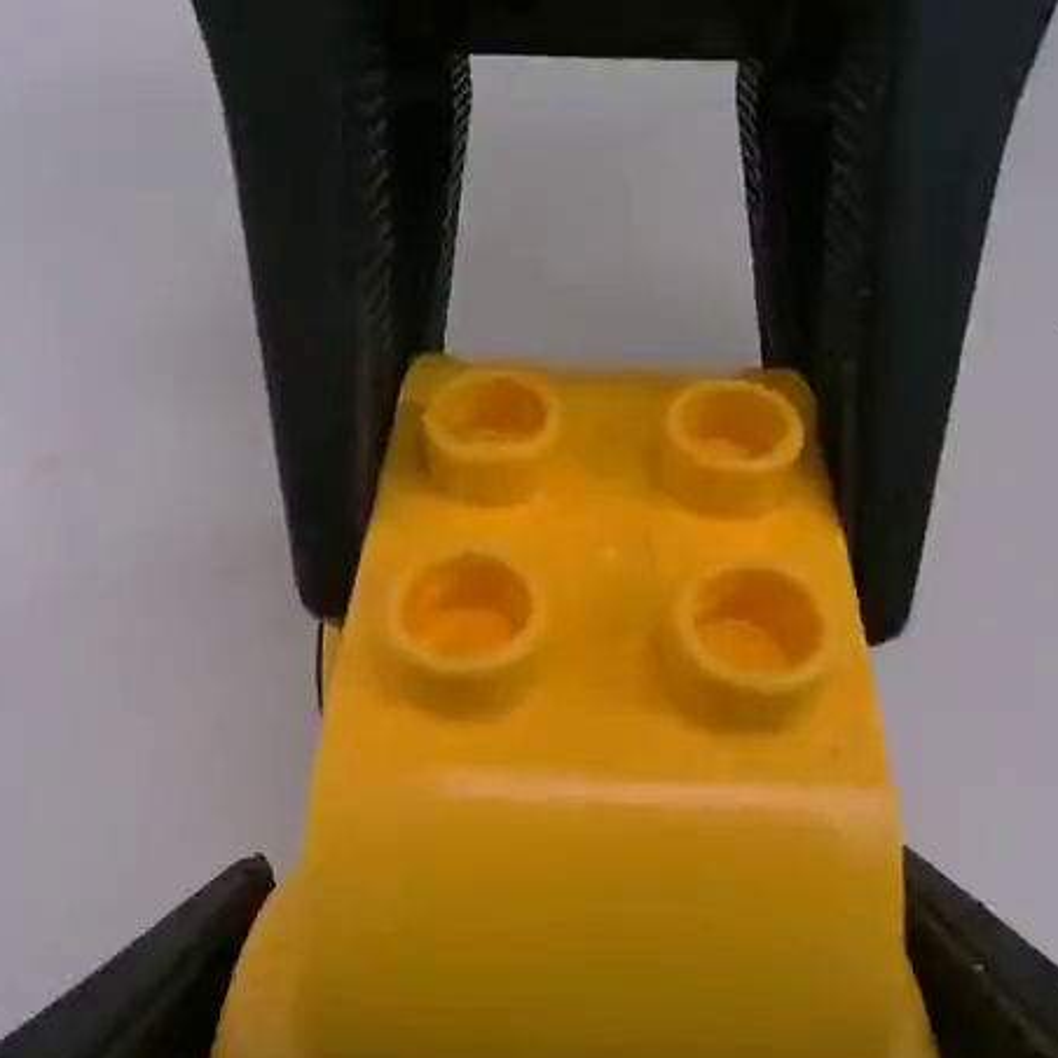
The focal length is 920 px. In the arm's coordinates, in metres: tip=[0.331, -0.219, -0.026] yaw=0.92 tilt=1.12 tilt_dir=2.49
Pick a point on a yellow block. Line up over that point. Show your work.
Yellow block: pixel (598, 888)
Spot straight below the gripper: (572, 902)
Gap right in the image ≈ 0.002 m
Gap up in the image ≈ -0.015 m
Image right, in the arm's axes = (cos(yaw), sin(yaw)) = (cos(0.92), sin(0.92)) = (0.606, 0.796)
Image up, in the arm's axes = (-sin(yaw), cos(yaw)) = (-0.796, 0.606)
Move = gap right × image right + gap up × image up = 0.002 × (0.606, 0.796) + (-0.015) × (-0.796, 0.606) = (0.013, -0.007) m
New position = tip + move = (0.331, -0.219) + (0.013, -0.007) = (0.344, -0.226) m
Distance to move = √(0.013² + (-0.007)²) = 0.015 m
Lined up before moving (within 0.02 m)? 0.015 < 0.02, so yes
